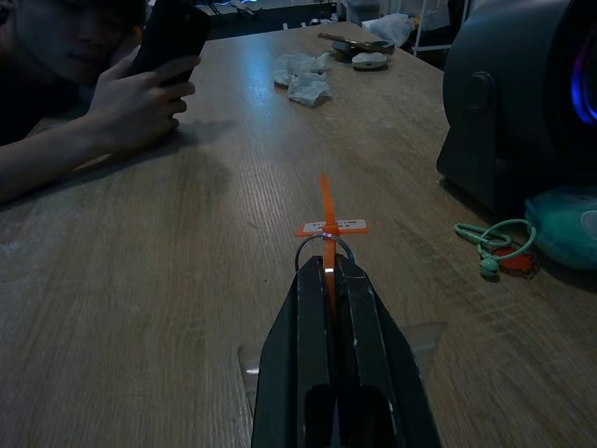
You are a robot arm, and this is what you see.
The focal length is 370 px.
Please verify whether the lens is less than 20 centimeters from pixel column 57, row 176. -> No.
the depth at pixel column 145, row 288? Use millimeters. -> The camera is 286 millimeters from pixel column 145, row 288.
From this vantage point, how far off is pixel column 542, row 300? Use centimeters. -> It's about 24.5 centimeters away.
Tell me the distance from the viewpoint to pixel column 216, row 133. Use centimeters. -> Somewhere near 50.5 centimeters.
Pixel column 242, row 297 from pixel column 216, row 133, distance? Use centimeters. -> I'd say 30.0 centimeters.
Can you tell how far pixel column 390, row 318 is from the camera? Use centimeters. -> Around 8.0 centimeters.
